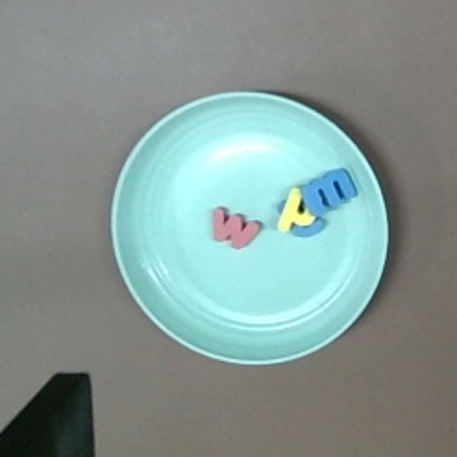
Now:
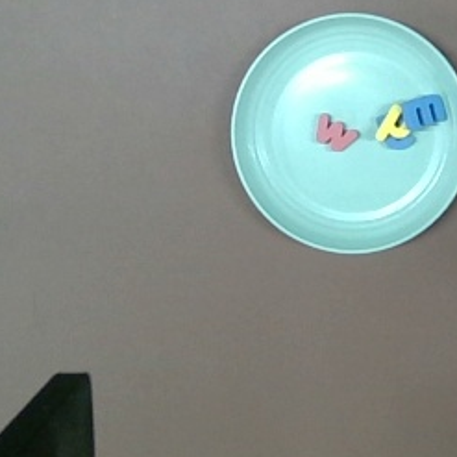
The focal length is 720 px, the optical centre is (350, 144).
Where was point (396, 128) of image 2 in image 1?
[300, 215]
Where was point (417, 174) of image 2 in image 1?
[334, 262]
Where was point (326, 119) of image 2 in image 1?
[222, 213]
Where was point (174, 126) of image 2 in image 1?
[56, 243]
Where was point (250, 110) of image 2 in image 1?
[132, 216]
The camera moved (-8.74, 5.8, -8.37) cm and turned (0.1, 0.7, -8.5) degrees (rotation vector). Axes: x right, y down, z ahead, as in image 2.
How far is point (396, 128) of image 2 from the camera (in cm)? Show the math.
Same point in image 1: (300, 215)
Lens distortion: small
With the camera's turn undone = (300, 215) rotated by (-0.1, -0.7, 8.5) degrees = (281, 208)
Shift in x = 281 − 396 = -115 px
Pixels from centre = 281 − 350 = -69 px
Depth = (focal length × move right − pixels from centre × move ahead) ÷ shift = (720 × (-8.74) − (-69) × (-8.37)) ÷ (-115) = (-6292.8 − 577.53) ÷ (-115) = -6870.33 ÷ (-115) = 59.7 cm
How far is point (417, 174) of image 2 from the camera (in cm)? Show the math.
Same point in image 1: (334, 262)
Lens distortion: small
With the camera's turn undone = (334, 262) rotated by (-0.1, -0.7, 8.5) degrees = (308, 259)
Shift in x = 308 − 417 = -109 px
Pixels from centre = 308 − 350 = -42 px
Depth = (focal length × move right − pixels from centre × move ahead) ÷ shift = (720 × (-8.74) − (-42) × (-8.37)) ÷ (-109) = (-6292.8 − 351.54) ÷ (-109) = -6644.34 ÷ (-109) = 61.0 cm
